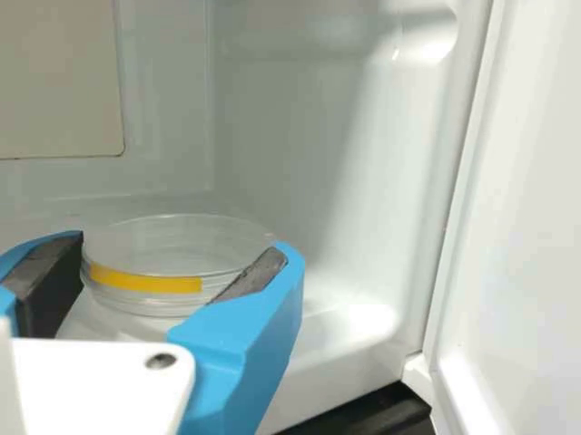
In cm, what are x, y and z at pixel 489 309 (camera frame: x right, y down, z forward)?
(8.6, 4.0, 17.7)

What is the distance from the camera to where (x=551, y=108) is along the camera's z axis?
0.15 meters

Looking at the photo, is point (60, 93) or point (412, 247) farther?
point (60, 93)

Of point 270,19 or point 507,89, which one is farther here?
point 270,19

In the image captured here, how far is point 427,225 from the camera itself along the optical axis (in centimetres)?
19.4

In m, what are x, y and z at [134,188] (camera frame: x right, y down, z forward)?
(-0.145, -0.027, 0.383)

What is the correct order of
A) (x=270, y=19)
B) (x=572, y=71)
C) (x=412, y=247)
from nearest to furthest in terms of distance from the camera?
(x=572, y=71) → (x=412, y=247) → (x=270, y=19)

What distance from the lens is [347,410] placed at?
0.696 ft

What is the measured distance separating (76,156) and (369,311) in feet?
0.91

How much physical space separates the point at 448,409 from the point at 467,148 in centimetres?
11.7

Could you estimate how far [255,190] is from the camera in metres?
0.35

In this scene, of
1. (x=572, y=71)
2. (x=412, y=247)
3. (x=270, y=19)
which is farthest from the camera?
(x=270, y=19)

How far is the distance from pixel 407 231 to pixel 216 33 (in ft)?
0.88

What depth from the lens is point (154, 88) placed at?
357mm

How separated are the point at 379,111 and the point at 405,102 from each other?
18 millimetres

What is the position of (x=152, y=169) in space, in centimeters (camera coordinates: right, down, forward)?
(-12.9, -4.4, 38.3)

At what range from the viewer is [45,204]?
35.1cm

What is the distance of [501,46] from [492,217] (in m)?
0.07

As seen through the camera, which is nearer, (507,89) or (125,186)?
(507,89)

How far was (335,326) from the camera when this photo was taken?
211mm

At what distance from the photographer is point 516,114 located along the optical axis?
0.16 metres

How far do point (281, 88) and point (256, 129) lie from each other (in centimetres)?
4.9

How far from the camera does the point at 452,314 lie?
0.650 feet
